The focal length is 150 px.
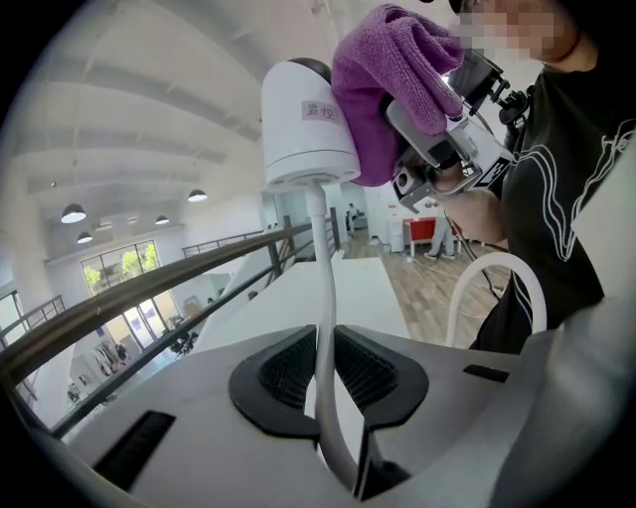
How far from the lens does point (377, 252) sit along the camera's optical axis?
13.058ft

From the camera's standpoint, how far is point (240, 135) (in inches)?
130.69

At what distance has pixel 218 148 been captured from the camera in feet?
11.667

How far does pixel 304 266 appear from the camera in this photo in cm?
110.3

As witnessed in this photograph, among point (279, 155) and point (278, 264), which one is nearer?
point (279, 155)

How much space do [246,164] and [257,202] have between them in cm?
140.4

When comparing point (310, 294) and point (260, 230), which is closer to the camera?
point (310, 294)

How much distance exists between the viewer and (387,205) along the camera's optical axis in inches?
149.00

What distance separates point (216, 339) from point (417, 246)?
4.366 meters

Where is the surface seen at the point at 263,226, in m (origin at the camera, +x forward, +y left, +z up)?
(5.134, 2.128, 0.931)

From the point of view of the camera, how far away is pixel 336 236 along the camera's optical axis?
4.282m

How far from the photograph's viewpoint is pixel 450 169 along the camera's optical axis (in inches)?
5.03

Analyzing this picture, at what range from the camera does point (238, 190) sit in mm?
4692

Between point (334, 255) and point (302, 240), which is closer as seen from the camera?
point (334, 255)

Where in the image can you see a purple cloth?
(397,79)

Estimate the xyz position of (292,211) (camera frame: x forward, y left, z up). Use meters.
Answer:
(6.415, 1.346, 1.803)

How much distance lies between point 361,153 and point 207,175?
6907mm

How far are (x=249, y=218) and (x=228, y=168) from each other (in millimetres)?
2041
